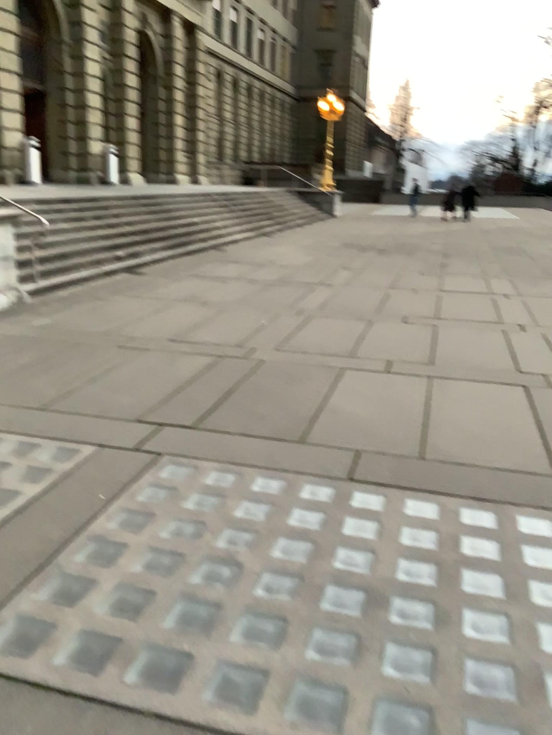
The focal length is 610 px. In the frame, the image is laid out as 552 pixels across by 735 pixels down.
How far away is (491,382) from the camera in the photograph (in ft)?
16.1

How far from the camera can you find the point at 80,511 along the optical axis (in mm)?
2961

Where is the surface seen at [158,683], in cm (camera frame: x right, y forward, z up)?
(-38, 199, -105)

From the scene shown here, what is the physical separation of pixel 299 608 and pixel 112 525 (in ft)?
3.30

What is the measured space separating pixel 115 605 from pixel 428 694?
3.84ft

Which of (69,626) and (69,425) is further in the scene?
(69,425)

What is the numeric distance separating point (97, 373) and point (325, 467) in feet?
7.59

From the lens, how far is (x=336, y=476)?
3357 mm

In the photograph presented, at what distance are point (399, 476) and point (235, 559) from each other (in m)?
1.16

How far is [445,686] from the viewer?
201 centimetres

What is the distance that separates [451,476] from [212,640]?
173 cm

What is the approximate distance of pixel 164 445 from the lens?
375 cm

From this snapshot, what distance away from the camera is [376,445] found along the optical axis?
3.82 meters

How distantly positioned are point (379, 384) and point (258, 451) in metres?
1.52

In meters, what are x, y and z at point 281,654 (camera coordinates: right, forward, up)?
(0.02, 2.12, -1.02)

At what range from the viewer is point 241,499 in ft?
10.3

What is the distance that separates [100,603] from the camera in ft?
7.72

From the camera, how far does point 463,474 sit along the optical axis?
135 inches

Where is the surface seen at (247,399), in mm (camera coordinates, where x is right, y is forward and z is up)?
(-204, 4527, -293)
